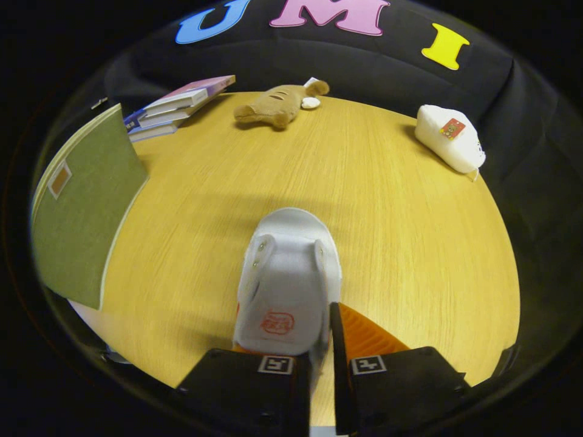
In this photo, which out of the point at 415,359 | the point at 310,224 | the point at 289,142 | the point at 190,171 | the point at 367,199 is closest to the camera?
the point at 415,359

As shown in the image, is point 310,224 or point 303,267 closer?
point 303,267

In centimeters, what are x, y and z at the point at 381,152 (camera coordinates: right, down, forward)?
(16.0, -14.4, 32.2)

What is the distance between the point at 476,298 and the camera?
0.513 feet

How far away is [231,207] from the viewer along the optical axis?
0.800ft

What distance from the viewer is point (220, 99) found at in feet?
1.615

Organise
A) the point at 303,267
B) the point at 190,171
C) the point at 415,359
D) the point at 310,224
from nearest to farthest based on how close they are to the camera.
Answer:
1. the point at 415,359
2. the point at 303,267
3. the point at 310,224
4. the point at 190,171

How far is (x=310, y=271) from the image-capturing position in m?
0.146

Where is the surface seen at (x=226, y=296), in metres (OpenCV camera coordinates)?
(-0.069, 0.088, 0.180)

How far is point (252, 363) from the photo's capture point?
6.4cm

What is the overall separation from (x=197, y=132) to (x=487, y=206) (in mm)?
642

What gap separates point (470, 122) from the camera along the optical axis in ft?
0.747

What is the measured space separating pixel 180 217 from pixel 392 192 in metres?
0.297

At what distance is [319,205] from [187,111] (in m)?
0.376

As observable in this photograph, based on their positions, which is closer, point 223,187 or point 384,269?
point 384,269

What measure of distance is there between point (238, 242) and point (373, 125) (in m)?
0.405

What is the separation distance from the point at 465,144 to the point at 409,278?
30.4cm

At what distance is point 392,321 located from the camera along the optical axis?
0.520 ft

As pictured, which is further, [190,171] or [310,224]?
[190,171]

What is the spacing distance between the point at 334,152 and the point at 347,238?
17.9 cm

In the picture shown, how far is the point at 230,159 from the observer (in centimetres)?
30.0

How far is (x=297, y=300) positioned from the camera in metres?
0.127

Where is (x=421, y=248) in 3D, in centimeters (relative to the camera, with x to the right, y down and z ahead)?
(16.0, 4.2, 20.7)
